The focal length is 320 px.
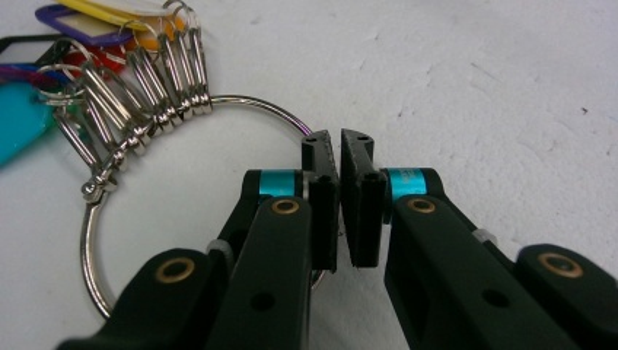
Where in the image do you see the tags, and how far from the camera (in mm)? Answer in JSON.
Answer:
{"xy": [110, 22], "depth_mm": 127}

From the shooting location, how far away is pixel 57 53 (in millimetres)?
120

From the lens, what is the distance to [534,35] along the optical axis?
143 millimetres

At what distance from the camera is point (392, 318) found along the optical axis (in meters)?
0.09

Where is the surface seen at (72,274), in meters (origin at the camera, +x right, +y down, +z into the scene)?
(-0.074, 0.031, 0.098)

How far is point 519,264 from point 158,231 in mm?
100

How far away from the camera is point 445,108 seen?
0.12m

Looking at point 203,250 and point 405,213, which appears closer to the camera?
point 405,213

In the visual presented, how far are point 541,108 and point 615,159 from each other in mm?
30

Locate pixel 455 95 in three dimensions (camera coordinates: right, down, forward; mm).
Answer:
(59, -32, 128)

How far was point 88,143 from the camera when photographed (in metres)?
0.11

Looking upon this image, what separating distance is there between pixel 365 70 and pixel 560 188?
3.32 inches

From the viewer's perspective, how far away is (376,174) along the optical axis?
0.08 metres

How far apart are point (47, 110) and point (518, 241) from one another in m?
0.17

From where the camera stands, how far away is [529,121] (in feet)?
0.40

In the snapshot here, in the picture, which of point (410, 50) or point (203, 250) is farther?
point (410, 50)

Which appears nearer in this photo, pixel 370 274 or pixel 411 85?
pixel 370 274

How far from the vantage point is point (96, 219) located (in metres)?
0.11
